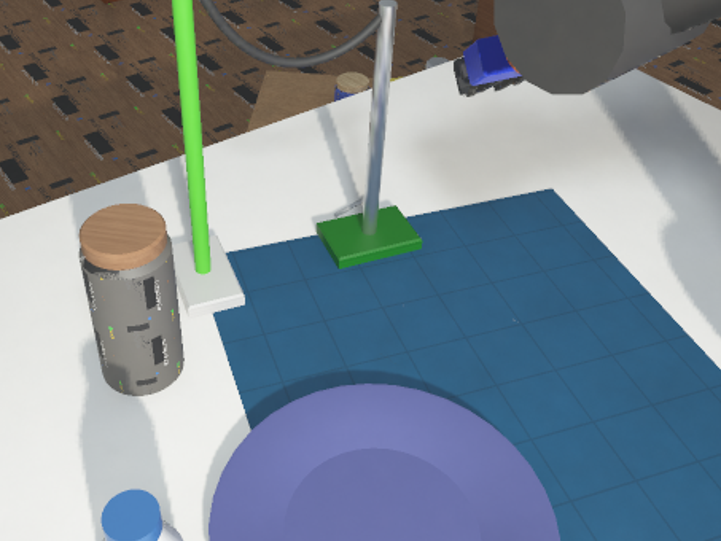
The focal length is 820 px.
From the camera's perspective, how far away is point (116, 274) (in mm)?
575

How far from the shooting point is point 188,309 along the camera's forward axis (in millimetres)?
724

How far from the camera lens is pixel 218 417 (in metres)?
0.658

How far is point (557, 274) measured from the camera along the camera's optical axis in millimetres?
809

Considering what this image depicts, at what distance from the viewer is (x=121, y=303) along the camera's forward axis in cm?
59.0

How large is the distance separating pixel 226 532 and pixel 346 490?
0.093m

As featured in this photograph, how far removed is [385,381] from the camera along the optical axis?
0.696 metres

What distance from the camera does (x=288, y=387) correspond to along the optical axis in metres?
0.684

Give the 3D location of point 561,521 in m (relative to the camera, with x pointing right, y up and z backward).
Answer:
(0.142, -0.177, -0.613)

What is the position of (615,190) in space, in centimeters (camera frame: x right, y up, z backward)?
(27.9, 8.9, -91.9)

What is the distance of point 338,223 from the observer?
822 mm

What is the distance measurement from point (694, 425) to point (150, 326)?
1.429 feet

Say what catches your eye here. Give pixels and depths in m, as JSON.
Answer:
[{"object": "plate", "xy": [384, 540], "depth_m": 0.587}, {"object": "jar", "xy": [132, 298], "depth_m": 0.589}]
